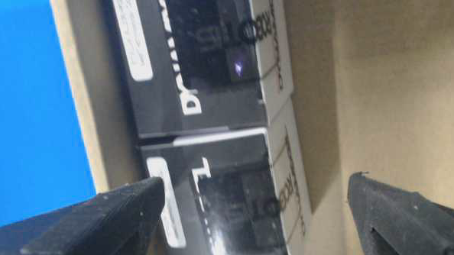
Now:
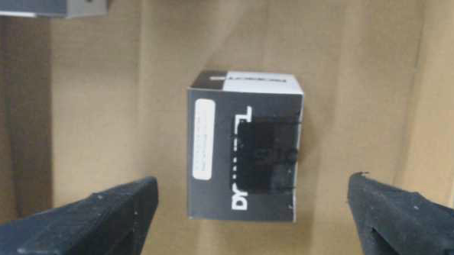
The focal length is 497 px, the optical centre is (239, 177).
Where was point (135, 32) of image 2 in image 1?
[332, 107]
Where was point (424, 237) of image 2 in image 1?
on the gripper
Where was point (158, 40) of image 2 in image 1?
[361, 111]
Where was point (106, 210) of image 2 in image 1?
on the gripper
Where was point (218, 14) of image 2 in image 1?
[437, 66]
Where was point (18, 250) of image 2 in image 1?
on the gripper
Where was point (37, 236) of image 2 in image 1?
on the gripper
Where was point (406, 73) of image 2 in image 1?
out of view
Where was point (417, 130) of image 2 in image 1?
out of view
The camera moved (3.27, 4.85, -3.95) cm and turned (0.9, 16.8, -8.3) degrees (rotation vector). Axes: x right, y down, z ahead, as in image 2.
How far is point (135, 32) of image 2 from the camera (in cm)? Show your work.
Match in image 1: (332, 107)
Lens distortion: small
With the camera's turn undone = (332, 107) rotated by (-0.9, -16.8, 8.3) degrees = (194, 119)
Shift in y = 119 - 32 = 87 px
Pixels from centre = 119 - 177 = -58 px
Depth = (focal length × move down - pixels from centre × move ahead) / shift = (497 × 4.85 - (-58) × (-3.95)) / 87 = (2410.45 - 229.1) / 87 = 2181.35 / 87 = 25.1 cm
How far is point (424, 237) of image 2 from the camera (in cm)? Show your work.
Match in image 1: it moves with the camera, so can't triangulate
Depth by eye ≈ 9.9 cm
